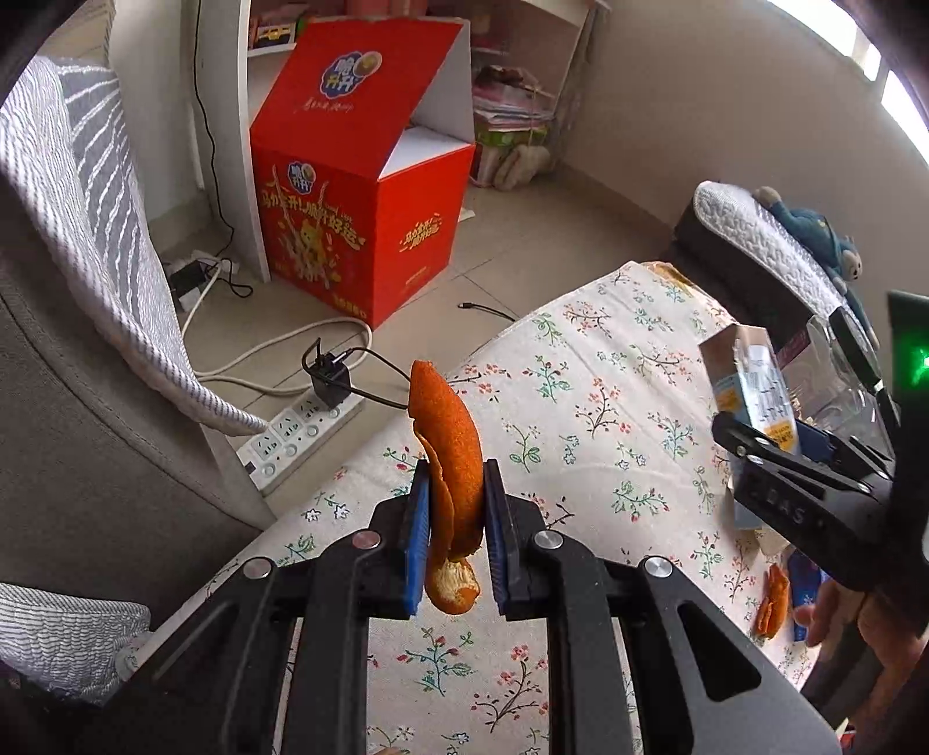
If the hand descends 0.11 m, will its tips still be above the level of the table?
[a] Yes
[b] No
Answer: b
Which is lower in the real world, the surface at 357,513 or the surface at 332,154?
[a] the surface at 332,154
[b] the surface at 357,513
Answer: b
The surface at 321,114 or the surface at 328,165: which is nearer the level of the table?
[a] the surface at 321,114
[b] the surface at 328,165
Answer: b
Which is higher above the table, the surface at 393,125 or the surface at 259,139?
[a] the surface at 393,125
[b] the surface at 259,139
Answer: a
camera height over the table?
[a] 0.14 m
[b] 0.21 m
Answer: b
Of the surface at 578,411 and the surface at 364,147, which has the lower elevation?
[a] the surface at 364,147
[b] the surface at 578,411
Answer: b
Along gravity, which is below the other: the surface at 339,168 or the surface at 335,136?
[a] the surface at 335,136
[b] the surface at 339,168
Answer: b
